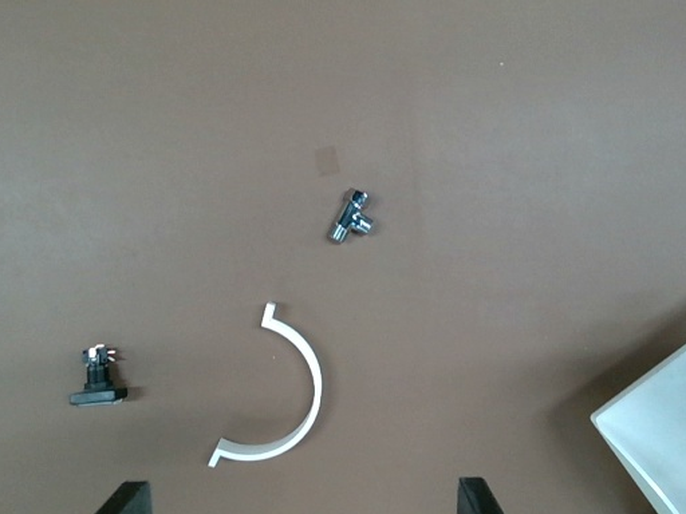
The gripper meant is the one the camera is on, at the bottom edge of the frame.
Measured against the claw, the small metal fitting at x=353, y=218 lies right.
To point straight at the small metal fitting at x=353, y=218, the robot's hand shifts in its camera picture up.
